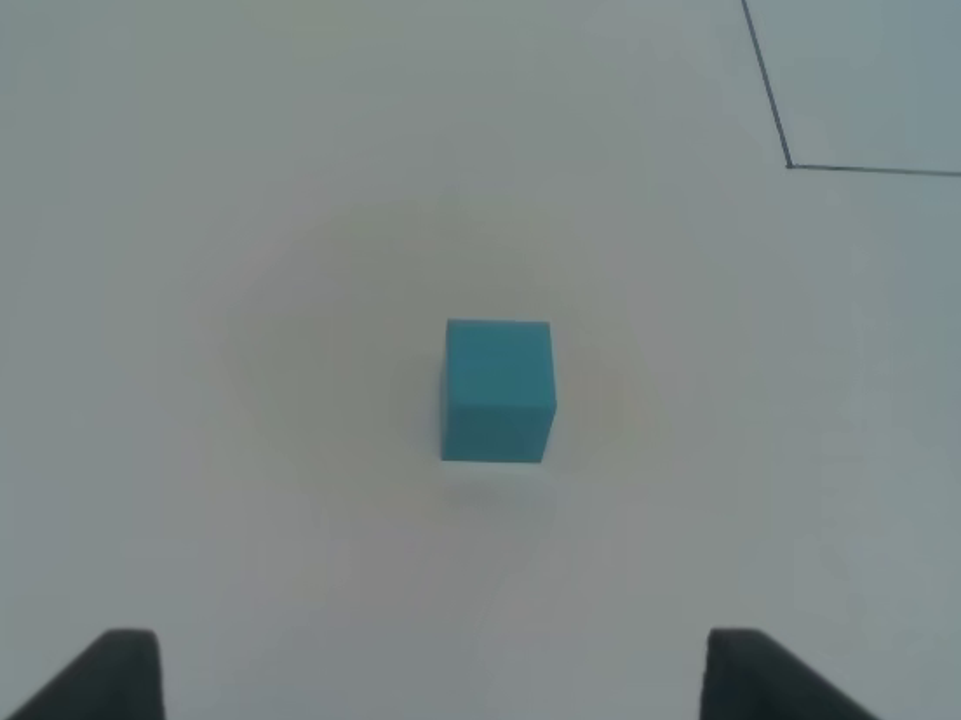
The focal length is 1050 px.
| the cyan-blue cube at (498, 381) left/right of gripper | right |
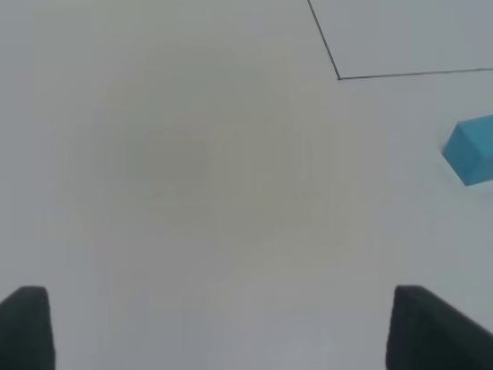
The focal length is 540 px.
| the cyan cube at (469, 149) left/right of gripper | right |
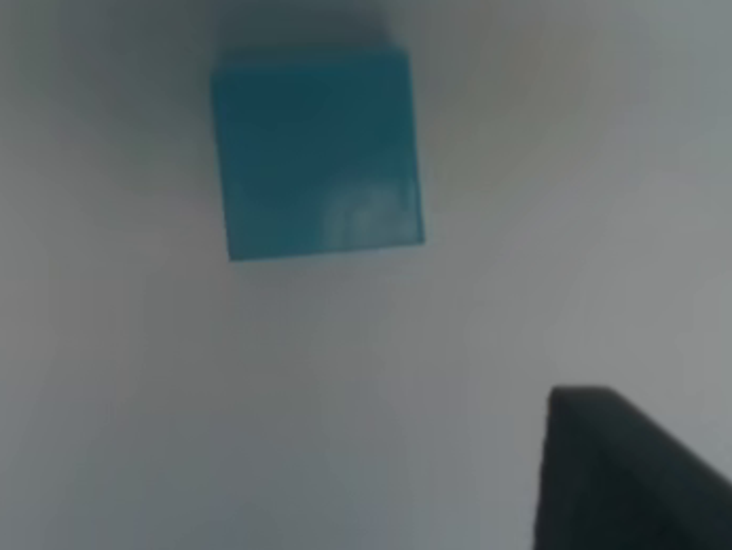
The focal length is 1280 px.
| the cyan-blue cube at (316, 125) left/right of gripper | right |
